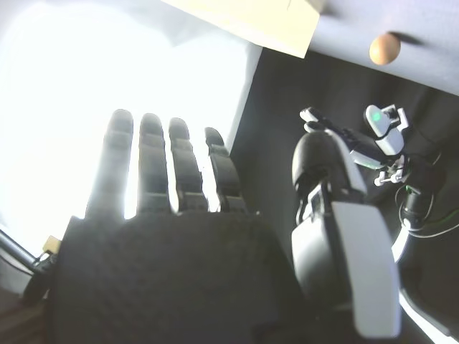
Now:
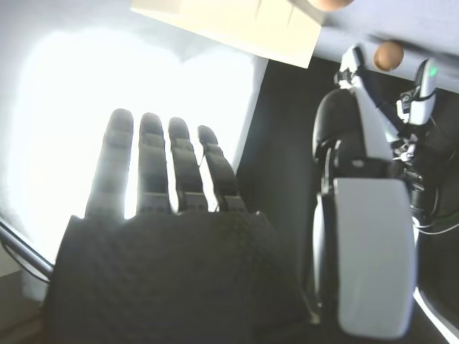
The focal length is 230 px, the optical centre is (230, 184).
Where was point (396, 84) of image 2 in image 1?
[389, 81]
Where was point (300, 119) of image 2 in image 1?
[292, 112]
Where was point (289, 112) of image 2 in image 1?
[281, 104]
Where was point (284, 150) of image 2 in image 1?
[275, 143]
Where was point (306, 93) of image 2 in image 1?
[299, 86]
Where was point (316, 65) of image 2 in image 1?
[310, 58]
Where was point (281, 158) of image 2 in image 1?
[272, 151]
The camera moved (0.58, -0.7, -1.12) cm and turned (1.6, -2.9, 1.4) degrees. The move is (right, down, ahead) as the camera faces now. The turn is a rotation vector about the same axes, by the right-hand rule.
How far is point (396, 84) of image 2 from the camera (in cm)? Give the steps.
Match in image 1: (389, 81)
Lens distortion: too large to triangulate
Depth ~ 73.9 cm
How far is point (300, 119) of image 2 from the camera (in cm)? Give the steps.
Match in image 1: (292, 112)
Lens distortion: small
Corrected for the turn = (292, 112) rotated by (-1.6, 2.9, -1.4) degrees = (302, 116)
Shift in y = 116 - 119 = -3 px, too small to triangulate
Depth ~ 90.0 cm
